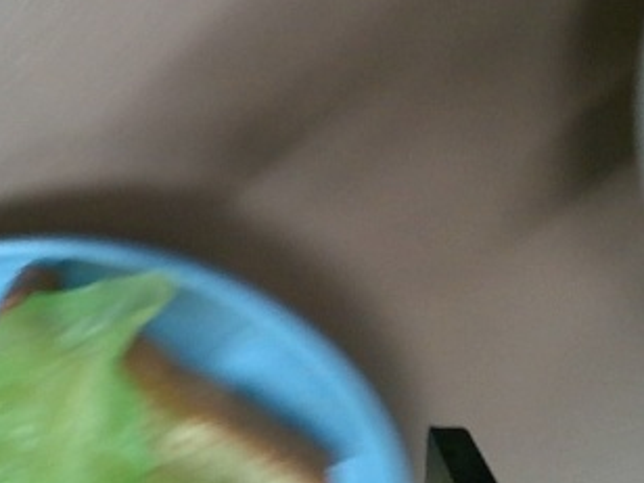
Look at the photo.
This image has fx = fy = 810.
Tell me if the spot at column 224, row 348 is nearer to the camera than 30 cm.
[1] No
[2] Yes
2
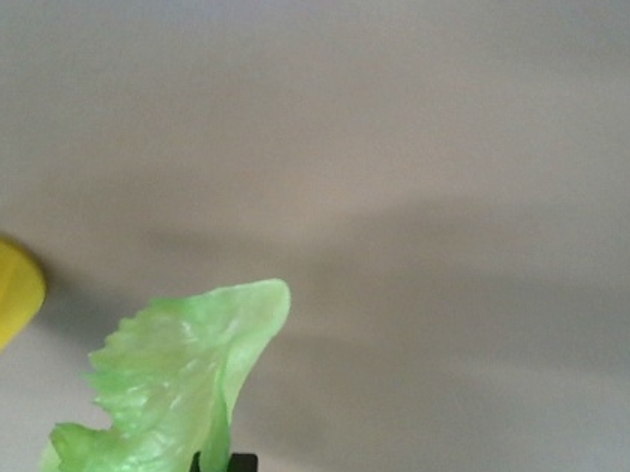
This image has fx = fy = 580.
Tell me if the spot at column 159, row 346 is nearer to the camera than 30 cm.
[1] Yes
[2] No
1
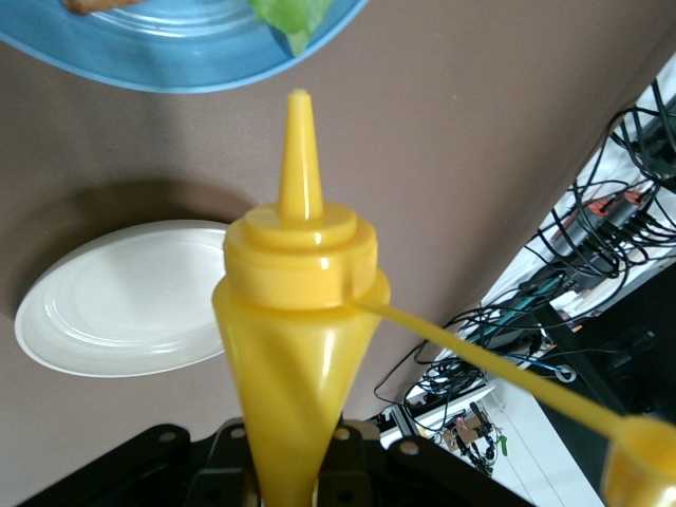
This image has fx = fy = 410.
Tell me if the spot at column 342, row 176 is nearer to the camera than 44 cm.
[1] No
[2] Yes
2
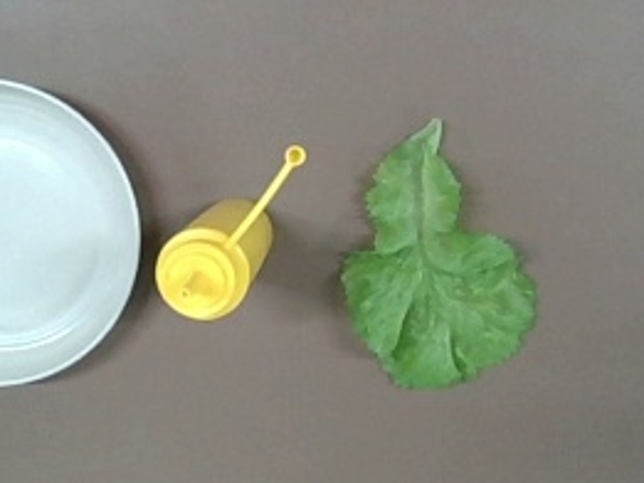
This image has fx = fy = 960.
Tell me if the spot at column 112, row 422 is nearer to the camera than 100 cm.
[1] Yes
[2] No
1
